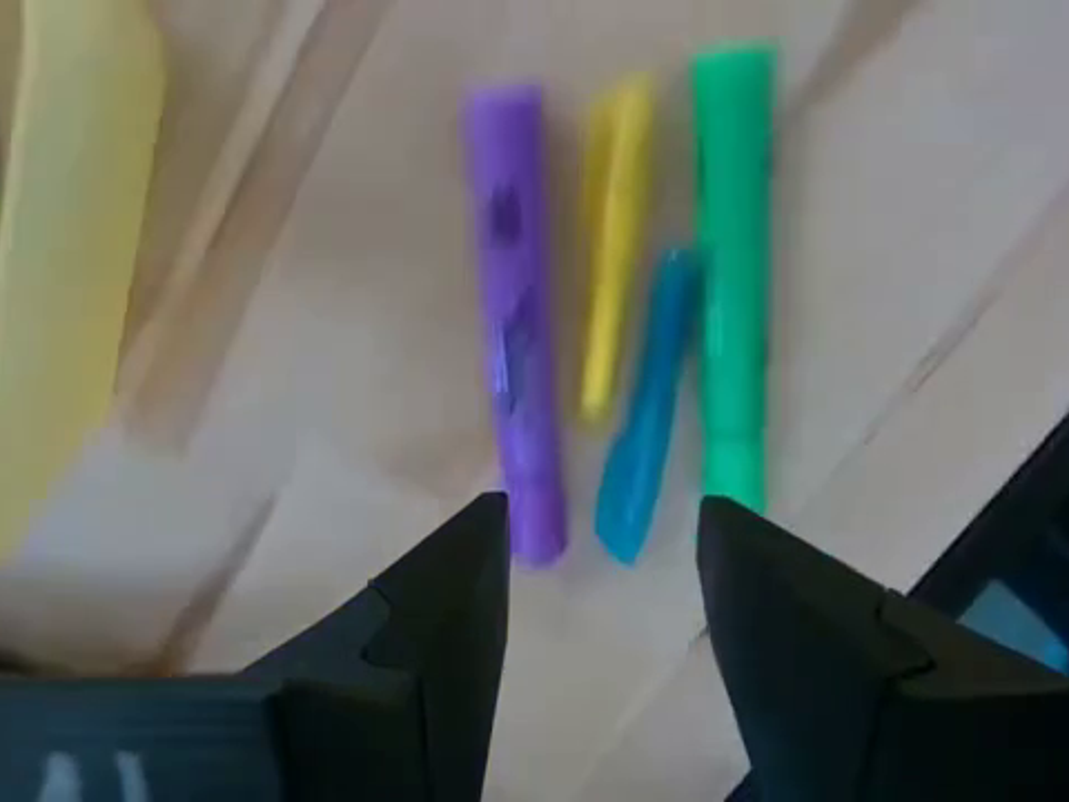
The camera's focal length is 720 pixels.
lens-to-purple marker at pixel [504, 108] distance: 15.7 centimetres
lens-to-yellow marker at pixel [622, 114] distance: 16.6 centimetres
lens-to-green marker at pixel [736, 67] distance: 15.7 centimetres
